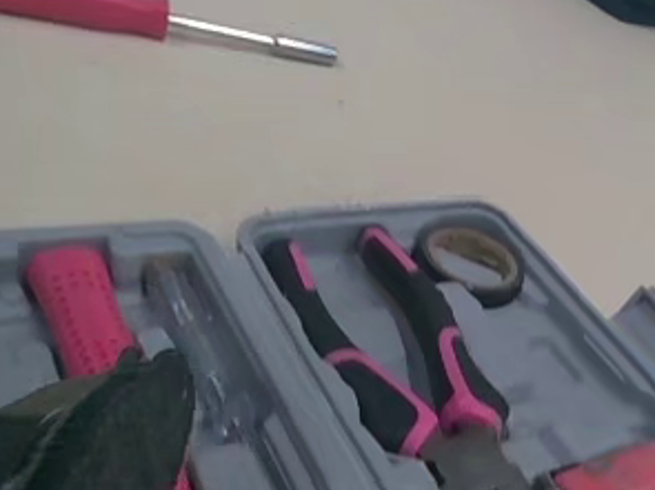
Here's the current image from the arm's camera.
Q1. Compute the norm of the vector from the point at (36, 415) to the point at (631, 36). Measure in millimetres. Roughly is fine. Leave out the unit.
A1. 667

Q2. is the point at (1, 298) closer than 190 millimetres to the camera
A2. no

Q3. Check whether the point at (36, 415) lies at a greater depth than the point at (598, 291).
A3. no

